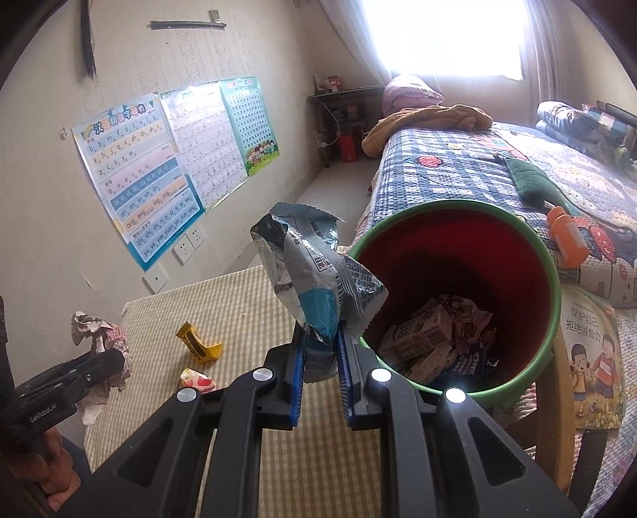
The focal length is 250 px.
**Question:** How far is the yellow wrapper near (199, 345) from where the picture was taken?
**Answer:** 316mm

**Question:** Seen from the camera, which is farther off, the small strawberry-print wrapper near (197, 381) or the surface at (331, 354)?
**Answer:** the small strawberry-print wrapper near (197, 381)

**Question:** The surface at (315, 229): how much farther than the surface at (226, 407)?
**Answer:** 61mm

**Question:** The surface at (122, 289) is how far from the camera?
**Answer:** 627mm

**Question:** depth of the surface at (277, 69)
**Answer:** 1339mm

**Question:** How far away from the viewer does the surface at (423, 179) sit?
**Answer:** 534mm

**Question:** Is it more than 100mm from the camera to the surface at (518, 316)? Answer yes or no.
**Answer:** yes

